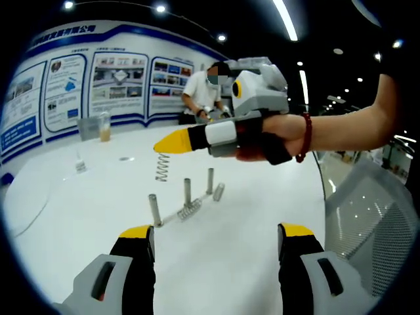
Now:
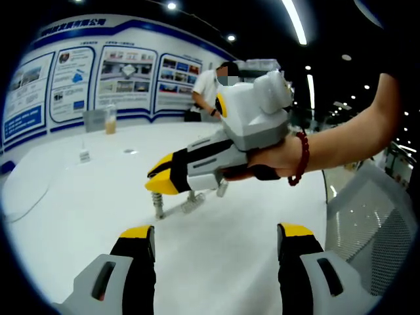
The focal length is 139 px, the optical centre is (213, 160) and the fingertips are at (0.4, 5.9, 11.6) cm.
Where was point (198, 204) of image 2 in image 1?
[195, 210]
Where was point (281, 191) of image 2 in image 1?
[279, 190]
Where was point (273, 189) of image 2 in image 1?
[271, 189]
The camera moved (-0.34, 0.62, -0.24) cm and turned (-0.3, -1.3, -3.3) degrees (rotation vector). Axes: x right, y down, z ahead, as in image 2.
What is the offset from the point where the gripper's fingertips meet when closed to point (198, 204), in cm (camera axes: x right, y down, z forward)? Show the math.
In image 1: (195, 210)
Lens distortion: small
With the camera's turn undone = (195, 210) rotated by (0.3, 1.3, 3.3) degrees = (195, 208)
Disparity in y = 208 - 204 = 4 px, too small to triangulate
Depth ≈ 24.4 cm
Right of the camera ≈ -2.7 cm
Down from the camera ≈ 7.9 cm
Offset = (right, down, depth) - fingertips = (-2.7, 7.9, 24.4) - (0.4, 5.9, 11.6) = (-3.1, 2.0, 12.8) cm
Between the fingers? no
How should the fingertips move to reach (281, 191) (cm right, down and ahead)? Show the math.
In image 1: (279, 190)
Lens distortion: small
With the camera's turn undone = (279, 190) rotated by (0.3, 1.3, 3.3) degrees = (281, 193)
Disparity in y = 193 - 191 = 2 px, too small to triangulate
Depth ≈ 31.7 cm
Right of the camera ≈ 17.1 cm
Down from the camera ≈ 7.7 cm
Offset = (right, down, depth) - fingertips = (17.1, 7.7, 31.7) - (0.4, 5.9, 11.6) = (16.7, 1.8, 20.1) cm
Between the fingers? no
